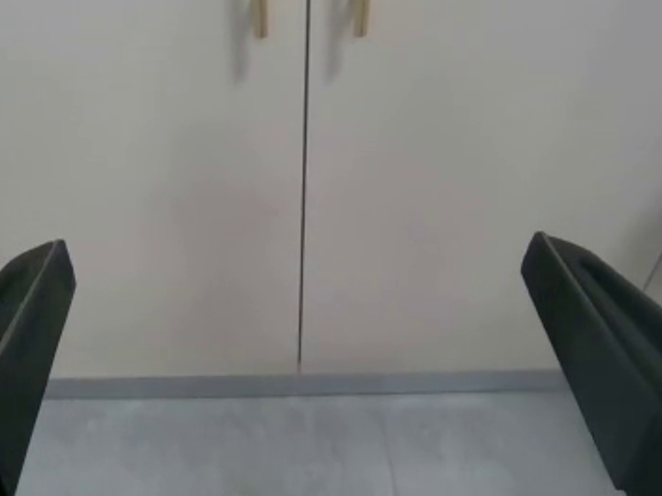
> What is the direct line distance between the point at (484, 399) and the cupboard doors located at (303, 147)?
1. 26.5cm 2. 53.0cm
2
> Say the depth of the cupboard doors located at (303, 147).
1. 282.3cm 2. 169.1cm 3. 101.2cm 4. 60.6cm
4
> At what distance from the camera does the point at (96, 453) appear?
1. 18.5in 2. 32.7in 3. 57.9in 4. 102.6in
2
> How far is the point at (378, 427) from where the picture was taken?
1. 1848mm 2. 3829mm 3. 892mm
3
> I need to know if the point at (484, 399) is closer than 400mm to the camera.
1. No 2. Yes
1
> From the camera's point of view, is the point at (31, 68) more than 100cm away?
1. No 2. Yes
1
